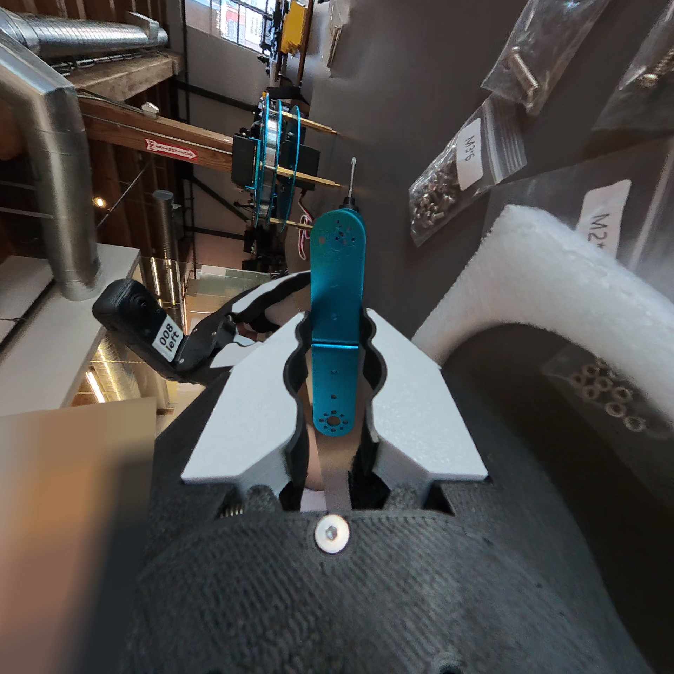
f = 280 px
So how much further back is the surface at (348,483) than the blue U-shaped metal bracket at (337,288), then?
(A) 2 inches
(B) 1 inch
(C) 3 inches
Answer:
(C)
So how much further back is the surface at (263,30) than the surface at (104,126), then?
(A) 161 inches
(B) 90 inches
(C) 290 inches
Answer:
(B)
So how much further back is the surface at (285,139) than the surface at (598,623), then?
(A) 1 inch
(B) 9 inches
(C) 4 inches
(D) 2 inches
Answer:
(B)
So how much further back is the surface at (51,257) than the surface at (502,470), then?
(A) 97 inches
(B) 53 inches
Answer:
(A)
distance the surface at (285,139) and the blue U-shaped metal bracket at (337,288)
(A) 8 inches
(B) 4 inches
Answer:
(A)
What distance is there between the surface at (104,126) and the surface at (51,257)?
(A) 25 inches
(B) 6 inches
(C) 13 inches
(D) 51 inches
Answer:
(D)
